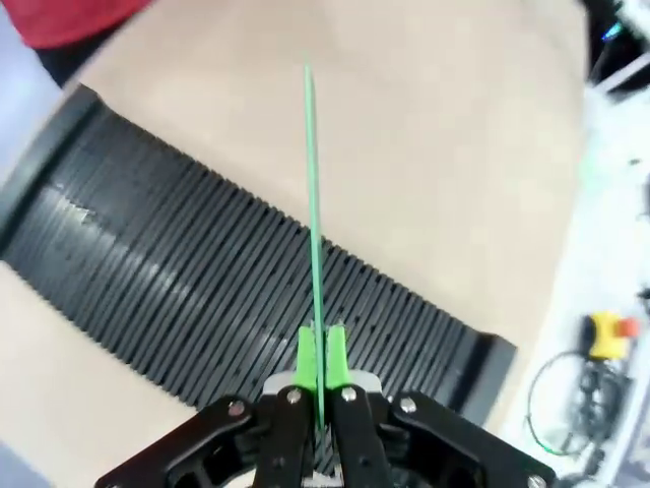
Question: Would you say the surface at (304, 51) is behind the rack at (184, 276), depth-wise, from the camera's view?
[A] Yes [B] No
Answer: [A]

Question: Would you say the surface at (264, 23) is behind the surface at (627, 238), depth-wise, from the camera's view?
[A] No [B] Yes
Answer: [A]

Question: Would you say the surface at (460, 330) is behind the surface at (515, 187), depth-wise, from the camera's view?
[A] No [B] Yes
Answer: [A]

